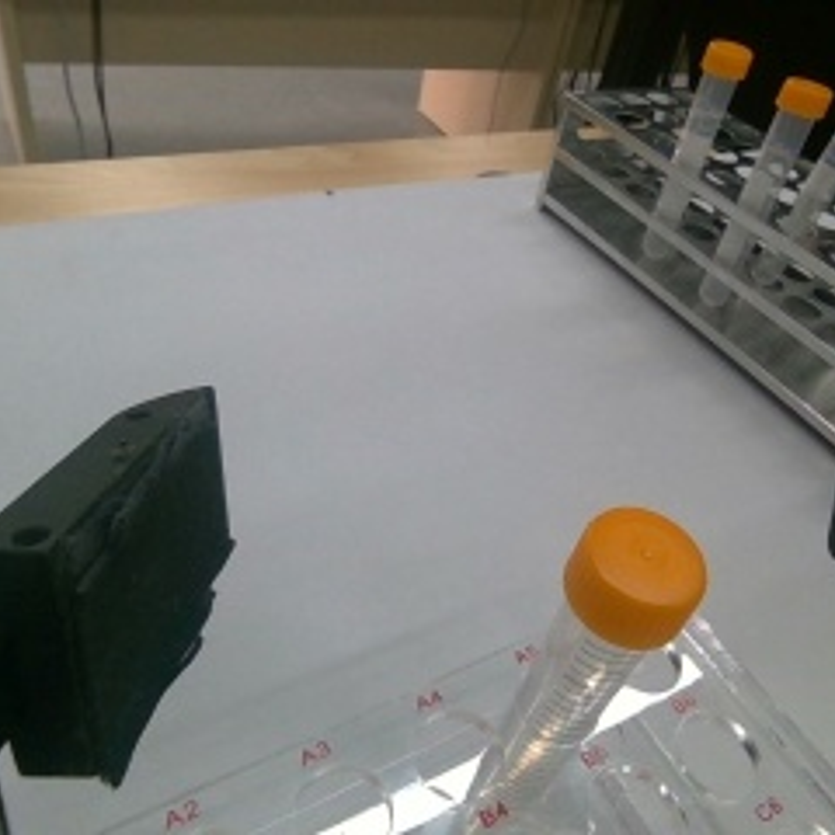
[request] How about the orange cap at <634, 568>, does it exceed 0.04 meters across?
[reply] No.
